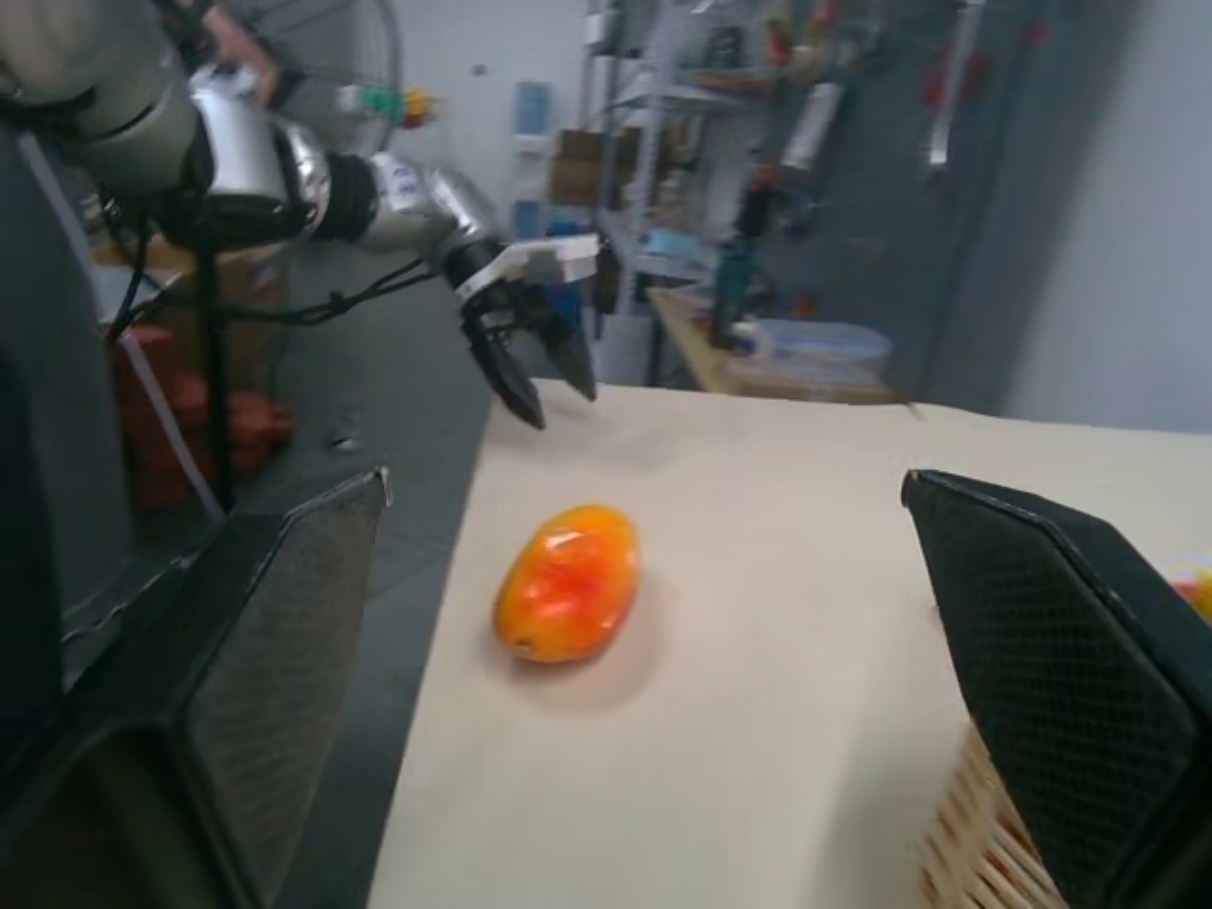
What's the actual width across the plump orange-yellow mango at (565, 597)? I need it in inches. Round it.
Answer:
2 inches
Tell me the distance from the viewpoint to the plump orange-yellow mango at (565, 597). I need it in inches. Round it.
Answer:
12 inches
